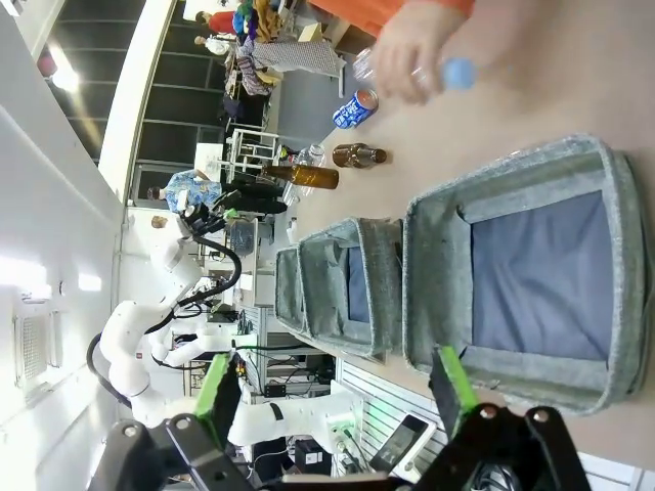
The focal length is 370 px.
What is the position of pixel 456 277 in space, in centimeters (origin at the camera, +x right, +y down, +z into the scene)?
(17.5, 3.6, 47.6)

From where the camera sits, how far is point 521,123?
38.3 cm

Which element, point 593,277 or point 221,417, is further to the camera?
point 593,277

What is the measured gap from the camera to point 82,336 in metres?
3.591

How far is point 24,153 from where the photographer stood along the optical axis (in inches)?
84.53

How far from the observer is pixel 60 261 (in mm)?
3052

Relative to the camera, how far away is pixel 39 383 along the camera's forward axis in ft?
7.821

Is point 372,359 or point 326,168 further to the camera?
point 326,168

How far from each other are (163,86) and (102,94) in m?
1.153

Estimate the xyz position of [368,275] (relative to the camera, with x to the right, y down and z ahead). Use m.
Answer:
(0.061, 0.036, 0.537)

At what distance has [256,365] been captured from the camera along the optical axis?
234.3 cm

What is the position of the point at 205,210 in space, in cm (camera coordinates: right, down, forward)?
(-36.5, -12.3, 105.4)

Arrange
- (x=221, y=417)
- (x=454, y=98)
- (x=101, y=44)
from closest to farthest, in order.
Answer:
(x=221, y=417)
(x=454, y=98)
(x=101, y=44)

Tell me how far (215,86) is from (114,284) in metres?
3.671

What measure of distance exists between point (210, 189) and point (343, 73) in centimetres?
225.1

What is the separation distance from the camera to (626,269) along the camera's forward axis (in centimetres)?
20.1

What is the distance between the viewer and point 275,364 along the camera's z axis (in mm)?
2690

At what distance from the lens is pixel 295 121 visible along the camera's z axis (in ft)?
15.292

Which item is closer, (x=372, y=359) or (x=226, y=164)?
(x=372, y=359)

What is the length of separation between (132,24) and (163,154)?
2272mm

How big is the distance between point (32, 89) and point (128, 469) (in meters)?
3.342

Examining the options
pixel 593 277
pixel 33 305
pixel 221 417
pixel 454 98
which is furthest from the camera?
pixel 33 305

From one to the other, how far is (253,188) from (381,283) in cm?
433.4
